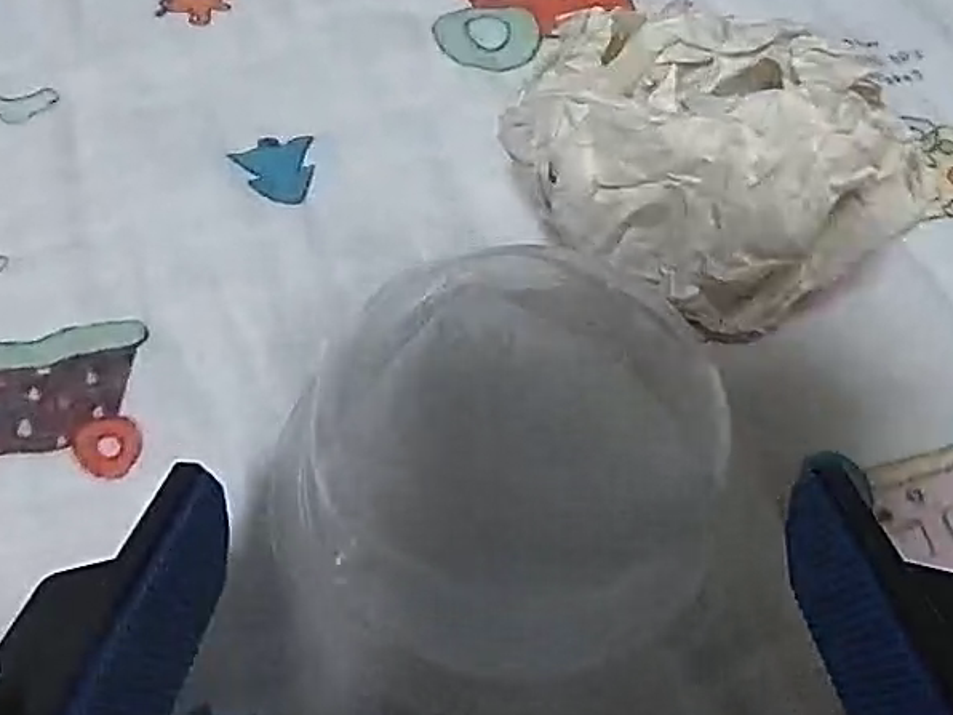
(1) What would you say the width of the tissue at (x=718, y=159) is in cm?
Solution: 5.8 cm
